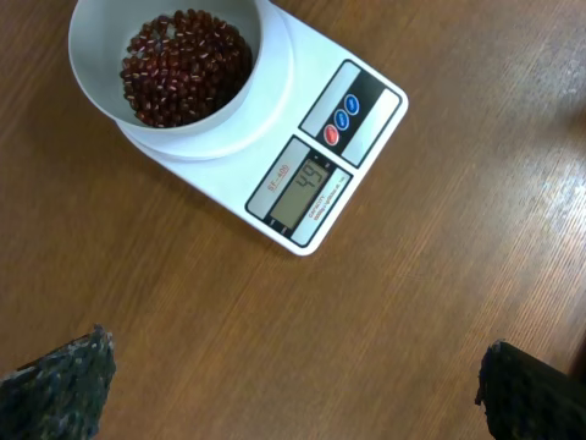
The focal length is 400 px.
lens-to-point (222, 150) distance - 287 mm.
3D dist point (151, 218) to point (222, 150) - 85 mm.
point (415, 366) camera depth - 301 mm.
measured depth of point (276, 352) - 305 mm.
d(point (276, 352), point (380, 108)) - 205 mm.
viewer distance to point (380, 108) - 307 mm.
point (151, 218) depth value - 320 mm.
